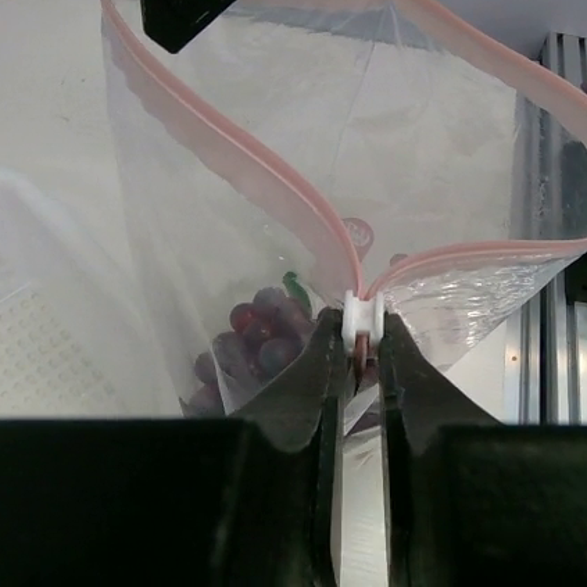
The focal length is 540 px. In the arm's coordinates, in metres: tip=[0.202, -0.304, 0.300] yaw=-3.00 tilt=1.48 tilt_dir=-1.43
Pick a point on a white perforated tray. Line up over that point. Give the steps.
White perforated tray: pixel (35, 336)
Spot straight below the gripper: (344, 516)
Offset right in the picture ≈ -0.257 m
Offset up in the picture ≈ 0.126 m
Picture right, in the arm's axes = (cos(yaw), sin(yaw)) = (cos(-3.00), sin(-3.00)) = (-0.990, -0.141)
Picture up, in the arm's axes = (-sin(yaw), cos(yaw)) = (0.141, -0.990)
Move = offset right × picture right + offset up × picture up = -0.257 × (-0.990, -0.141) + 0.126 × (0.141, -0.990) = (0.272, -0.089) m
Goal = tip + move = (0.202, -0.304) + (0.272, -0.089) = (0.474, -0.393) m
Distance to move = √(0.272² + (-0.089)²) = 0.286 m
Lined up before the move (within 0.02 m)? 0.286 ≥ 0.02, so no
